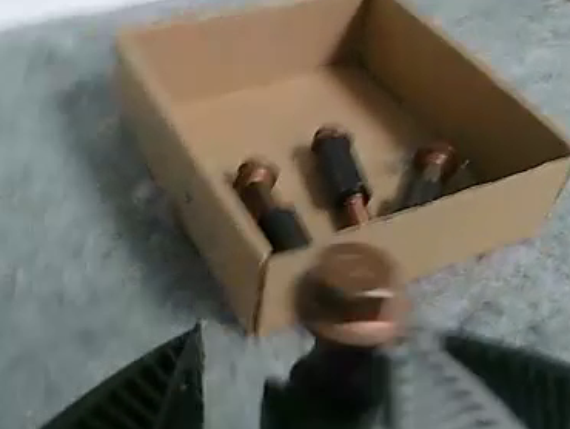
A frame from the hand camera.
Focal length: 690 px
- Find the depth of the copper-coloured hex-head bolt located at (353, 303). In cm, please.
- 12.1 centimeters
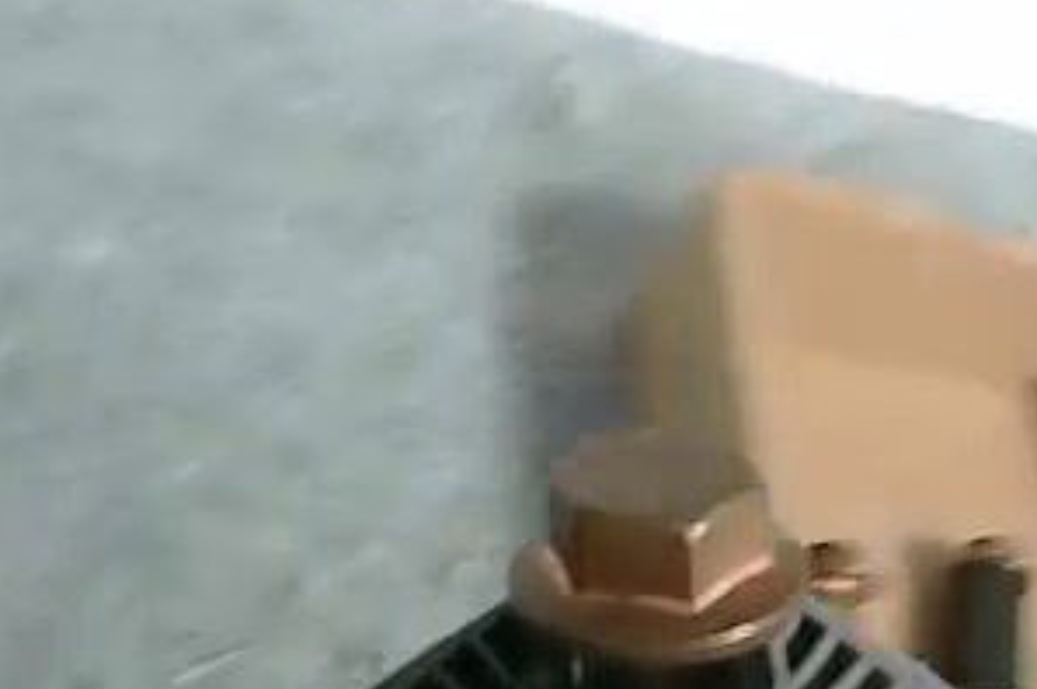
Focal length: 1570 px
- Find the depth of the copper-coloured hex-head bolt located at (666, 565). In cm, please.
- 11.3 centimeters
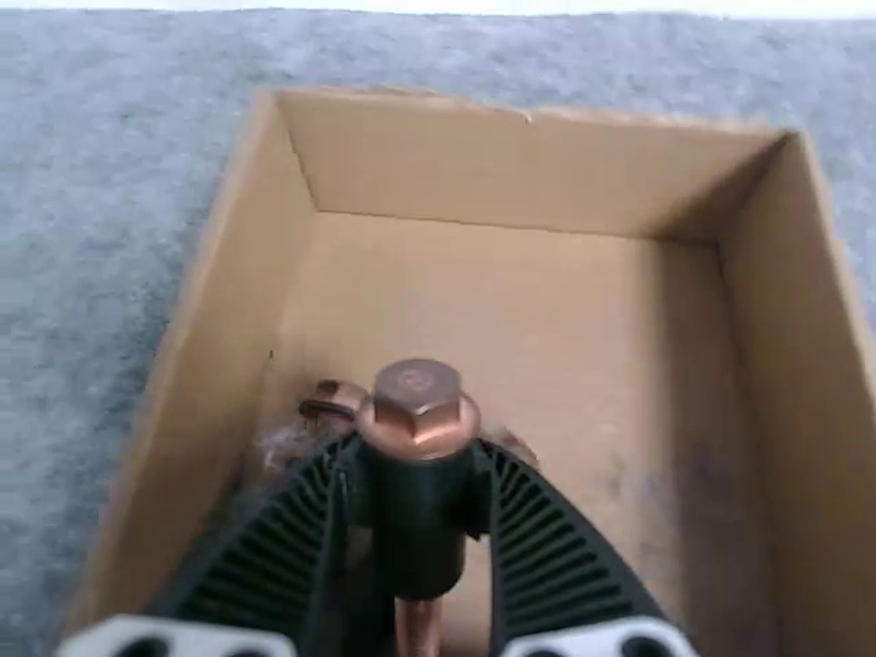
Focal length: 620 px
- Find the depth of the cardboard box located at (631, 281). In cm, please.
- 21.0 centimeters
